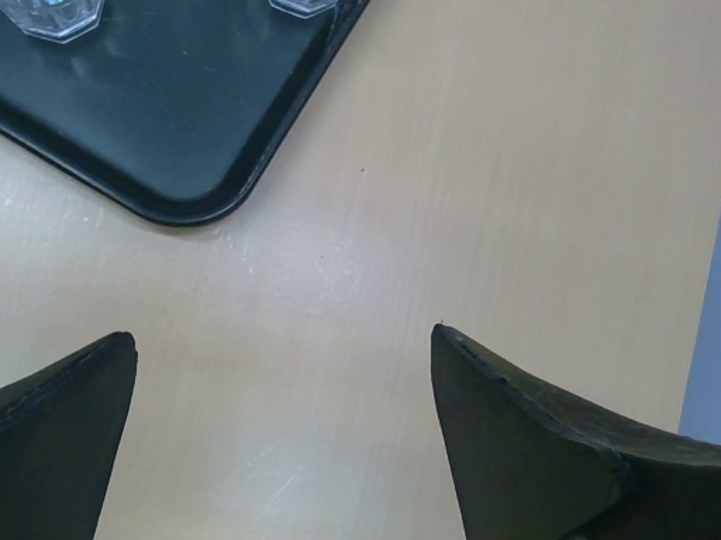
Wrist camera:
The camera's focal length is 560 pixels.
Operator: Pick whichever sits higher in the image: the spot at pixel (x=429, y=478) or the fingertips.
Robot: The fingertips.
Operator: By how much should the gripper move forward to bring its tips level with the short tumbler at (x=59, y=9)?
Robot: 162 millimetres.
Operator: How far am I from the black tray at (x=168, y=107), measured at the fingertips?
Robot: 173 millimetres.
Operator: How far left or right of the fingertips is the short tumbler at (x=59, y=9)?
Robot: Left: 100 millimetres.
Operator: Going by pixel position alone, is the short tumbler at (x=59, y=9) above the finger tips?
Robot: Yes.
